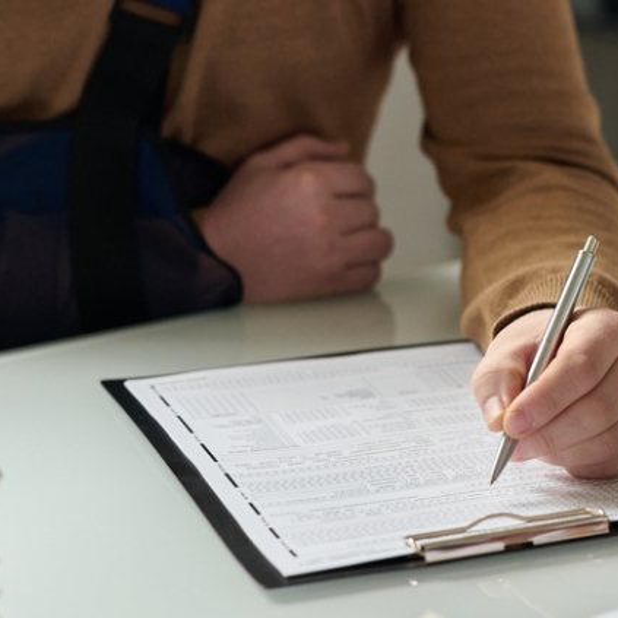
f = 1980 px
Query: If you measured the clipboard clip at 507,533 with a tape, what would you get along its longest side in cm? A rough figure will do.
Result: It's 9 cm long.
Query: Give the depth of the clipboard clip at 507,533 relative to the camera. Report lengths in cm. A rough figure will do.
Result: I'd say 88 cm.
Query: Length of the silver pen at 550,339 (longest side) in cm? A rough figure will do.
Result: I'd put the silver pen at 550,339 at 13 cm.
